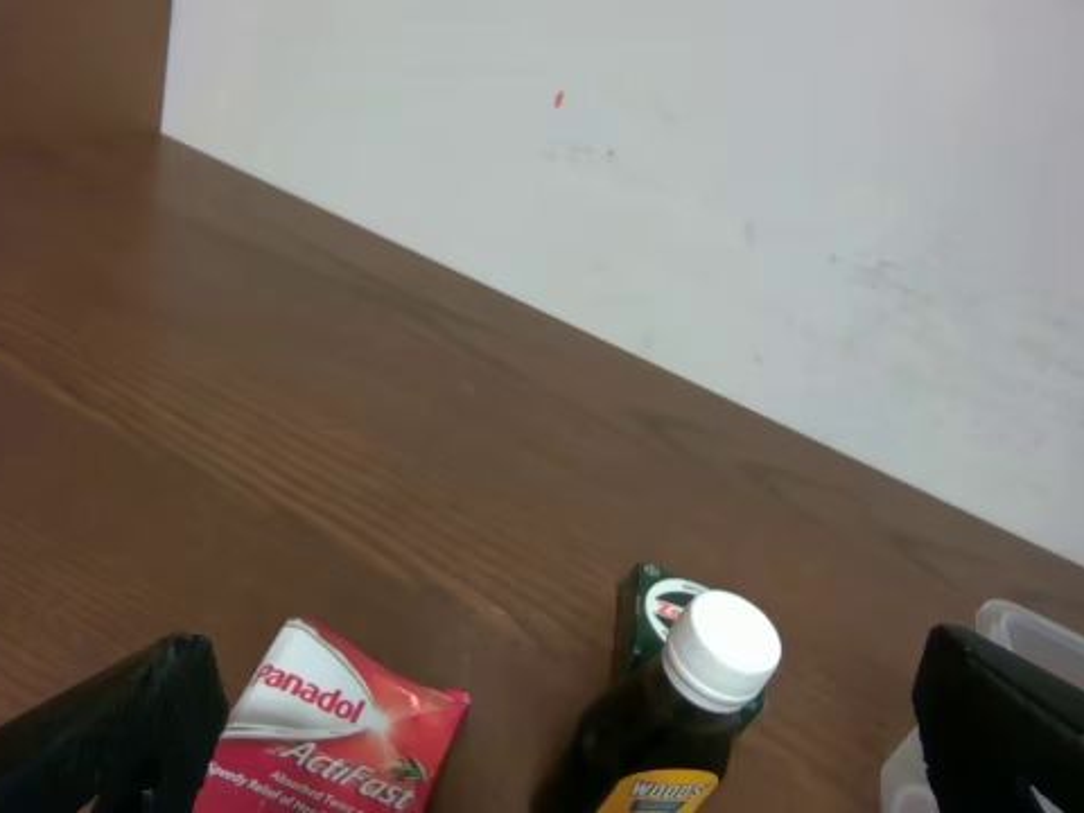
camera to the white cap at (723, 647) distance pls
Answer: 0.204m.
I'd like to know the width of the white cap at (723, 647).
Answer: 0.029m.
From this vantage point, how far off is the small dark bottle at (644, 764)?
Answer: 0.217m.
